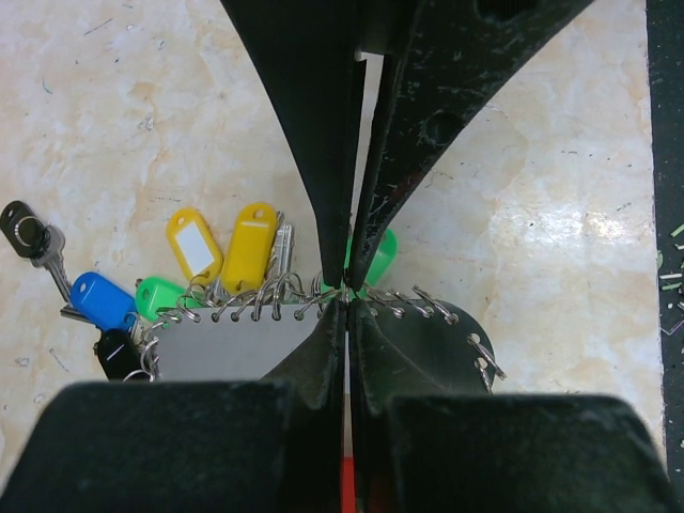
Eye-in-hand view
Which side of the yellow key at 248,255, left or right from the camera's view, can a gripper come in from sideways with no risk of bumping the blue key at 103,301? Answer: right
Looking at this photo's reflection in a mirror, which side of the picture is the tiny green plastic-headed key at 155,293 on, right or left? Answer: right
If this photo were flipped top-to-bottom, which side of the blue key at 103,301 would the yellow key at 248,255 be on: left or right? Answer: right
